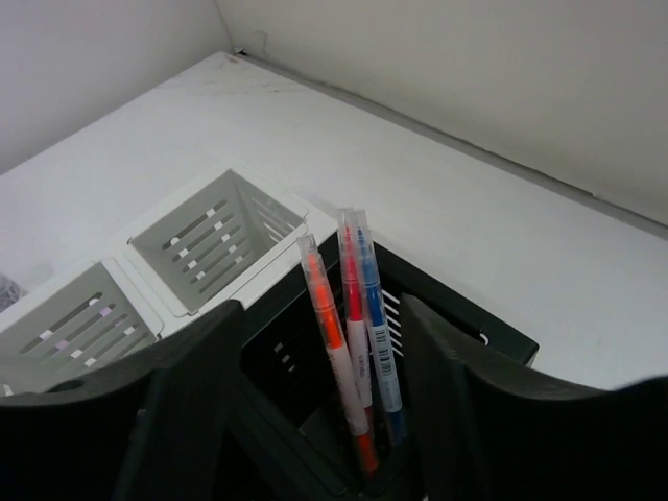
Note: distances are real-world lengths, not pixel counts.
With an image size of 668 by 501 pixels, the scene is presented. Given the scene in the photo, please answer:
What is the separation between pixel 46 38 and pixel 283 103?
344mm

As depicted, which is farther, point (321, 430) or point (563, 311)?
point (563, 311)

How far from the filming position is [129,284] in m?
0.212

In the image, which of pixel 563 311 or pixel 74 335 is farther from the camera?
pixel 563 311

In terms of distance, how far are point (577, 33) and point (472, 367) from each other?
319 mm

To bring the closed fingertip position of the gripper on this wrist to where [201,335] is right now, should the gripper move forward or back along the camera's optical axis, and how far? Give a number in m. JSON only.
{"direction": "back", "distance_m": 0.043}

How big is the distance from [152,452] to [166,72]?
73.8cm

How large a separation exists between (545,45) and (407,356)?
1.000ft

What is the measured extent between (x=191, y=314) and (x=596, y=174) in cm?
35.2

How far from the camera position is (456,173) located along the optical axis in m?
0.404

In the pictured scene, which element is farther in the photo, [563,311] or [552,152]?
[552,152]

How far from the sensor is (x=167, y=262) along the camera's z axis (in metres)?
0.257

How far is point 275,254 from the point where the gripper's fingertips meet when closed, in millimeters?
67

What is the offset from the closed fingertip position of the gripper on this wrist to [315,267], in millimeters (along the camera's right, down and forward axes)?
(-4, -13, 32)

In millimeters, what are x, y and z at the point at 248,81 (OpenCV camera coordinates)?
(-128, -251, 602)

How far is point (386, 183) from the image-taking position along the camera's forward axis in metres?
0.414

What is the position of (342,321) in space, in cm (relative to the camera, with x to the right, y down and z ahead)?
(0.3, 3.4, 20.6)

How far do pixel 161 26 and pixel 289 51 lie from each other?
221 mm

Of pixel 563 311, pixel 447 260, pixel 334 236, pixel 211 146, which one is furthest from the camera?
pixel 211 146

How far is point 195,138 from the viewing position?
20.99 inches

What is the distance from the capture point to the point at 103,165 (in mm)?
535

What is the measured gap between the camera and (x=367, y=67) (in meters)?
0.496

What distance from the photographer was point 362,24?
456 millimetres

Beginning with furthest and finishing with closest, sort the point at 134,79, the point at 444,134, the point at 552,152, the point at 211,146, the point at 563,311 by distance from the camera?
the point at 134,79 > the point at 211,146 > the point at 444,134 > the point at 552,152 > the point at 563,311

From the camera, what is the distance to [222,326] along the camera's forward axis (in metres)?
0.120

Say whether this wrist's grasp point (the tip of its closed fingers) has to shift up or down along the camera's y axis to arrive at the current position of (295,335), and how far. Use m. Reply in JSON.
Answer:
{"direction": "down", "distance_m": 0.021}

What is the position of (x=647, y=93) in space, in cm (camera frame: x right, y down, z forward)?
(22.0, -11.3, 28.7)
